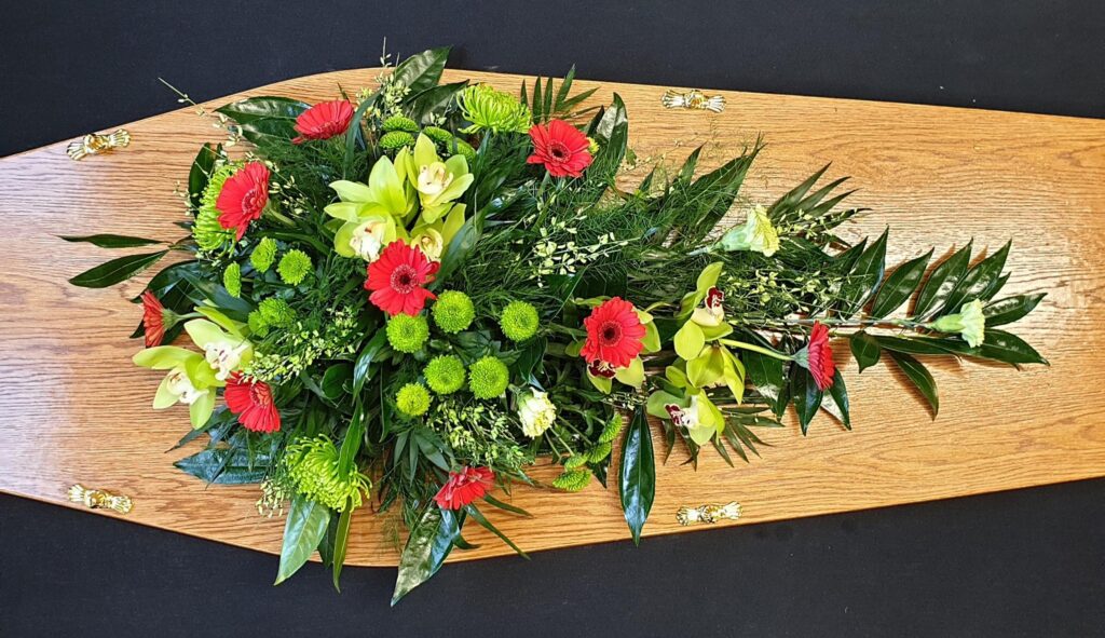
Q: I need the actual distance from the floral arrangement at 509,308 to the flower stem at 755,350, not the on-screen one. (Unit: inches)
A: I'd say 13 inches.
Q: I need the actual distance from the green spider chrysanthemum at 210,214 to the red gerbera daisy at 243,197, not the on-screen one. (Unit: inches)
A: I'd say 4 inches.
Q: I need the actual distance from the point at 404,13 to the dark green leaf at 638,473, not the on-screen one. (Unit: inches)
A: I'd say 30 inches.
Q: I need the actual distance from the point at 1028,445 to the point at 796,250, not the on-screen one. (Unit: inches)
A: I'd say 18 inches.
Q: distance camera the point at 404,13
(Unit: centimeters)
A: I'd say 155 centimeters.
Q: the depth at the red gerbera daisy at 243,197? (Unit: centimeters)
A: The depth is 107 centimeters.
